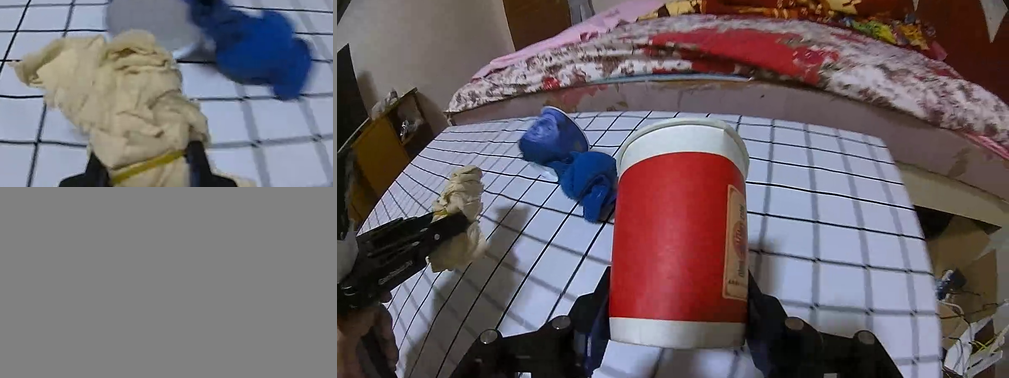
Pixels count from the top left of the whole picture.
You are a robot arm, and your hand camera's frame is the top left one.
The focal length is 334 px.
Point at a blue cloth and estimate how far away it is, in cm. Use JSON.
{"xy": [265, 52], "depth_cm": 21.3}
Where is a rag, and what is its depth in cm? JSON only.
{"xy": [140, 129], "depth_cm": 11.5}
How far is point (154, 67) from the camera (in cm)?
13.8
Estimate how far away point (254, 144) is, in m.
0.20
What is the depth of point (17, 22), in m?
0.29
